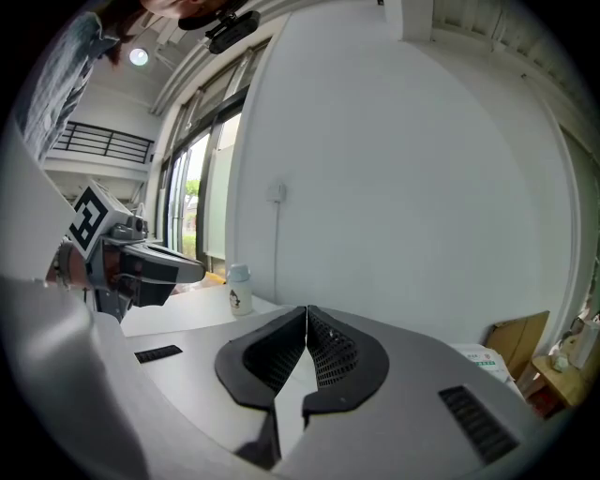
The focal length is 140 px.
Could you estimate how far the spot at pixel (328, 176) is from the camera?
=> 57.2 cm, roughly.
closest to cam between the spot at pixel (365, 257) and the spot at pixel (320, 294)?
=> That's the spot at pixel (365, 257).
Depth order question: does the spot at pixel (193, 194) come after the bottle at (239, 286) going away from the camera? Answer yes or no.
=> yes
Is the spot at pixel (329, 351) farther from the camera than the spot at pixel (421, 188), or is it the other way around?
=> The spot at pixel (421, 188) is further away.
